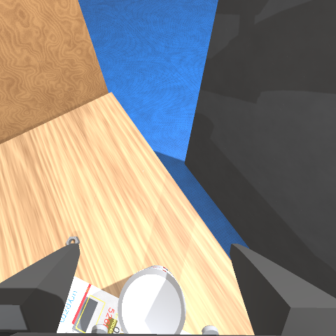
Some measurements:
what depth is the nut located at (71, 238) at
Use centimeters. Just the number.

28.4

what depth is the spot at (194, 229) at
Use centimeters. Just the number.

30.2

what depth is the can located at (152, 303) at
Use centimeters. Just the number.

14.8

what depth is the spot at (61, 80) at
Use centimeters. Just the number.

41.7

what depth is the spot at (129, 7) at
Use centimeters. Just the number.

179.1

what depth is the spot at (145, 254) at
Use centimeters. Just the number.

28.5

